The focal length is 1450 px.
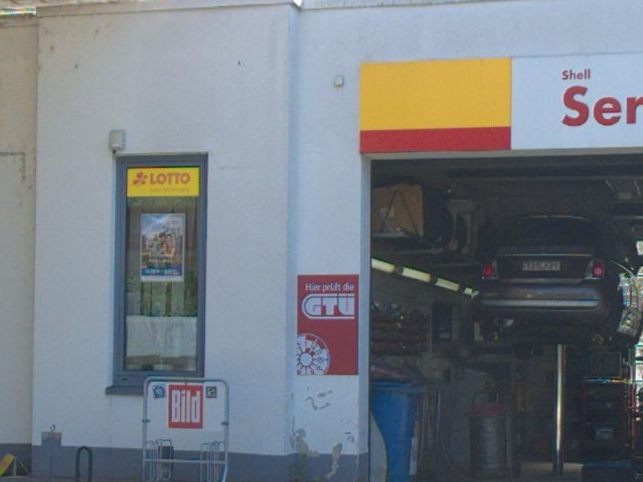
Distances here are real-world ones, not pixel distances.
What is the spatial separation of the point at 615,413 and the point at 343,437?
806cm

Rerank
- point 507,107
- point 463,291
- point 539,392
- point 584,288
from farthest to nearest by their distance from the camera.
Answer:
point 539,392
point 463,291
point 584,288
point 507,107

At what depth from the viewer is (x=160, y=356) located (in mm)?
14108

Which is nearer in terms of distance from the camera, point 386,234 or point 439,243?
point 386,234

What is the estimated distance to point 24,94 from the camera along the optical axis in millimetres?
14778

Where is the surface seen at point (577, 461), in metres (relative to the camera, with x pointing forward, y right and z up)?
(18.89, 3.37, -2.76)

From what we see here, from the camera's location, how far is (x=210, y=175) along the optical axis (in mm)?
13749

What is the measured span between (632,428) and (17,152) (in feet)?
33.4

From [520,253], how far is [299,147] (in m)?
3.23

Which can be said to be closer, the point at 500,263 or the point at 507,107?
the point at 507,107

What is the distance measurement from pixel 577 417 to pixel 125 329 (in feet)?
27.5

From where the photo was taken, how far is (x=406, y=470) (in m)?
14.2

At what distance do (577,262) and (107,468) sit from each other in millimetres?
5421

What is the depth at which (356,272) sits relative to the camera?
44.9 ft

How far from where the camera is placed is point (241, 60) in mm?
13804

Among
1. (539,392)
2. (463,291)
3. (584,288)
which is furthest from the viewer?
(539,392)

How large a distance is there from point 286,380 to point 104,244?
2.22m

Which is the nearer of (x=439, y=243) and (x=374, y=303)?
(x=374, y=303)

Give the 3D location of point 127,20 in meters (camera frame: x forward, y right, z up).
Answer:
(14.20, -1.88, 2.03)

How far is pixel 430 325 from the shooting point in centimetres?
1835

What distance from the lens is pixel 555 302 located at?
15.4 m

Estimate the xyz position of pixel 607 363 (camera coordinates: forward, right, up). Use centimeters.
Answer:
(2055, 408, -166)

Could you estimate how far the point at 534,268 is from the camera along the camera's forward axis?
15.7 meters
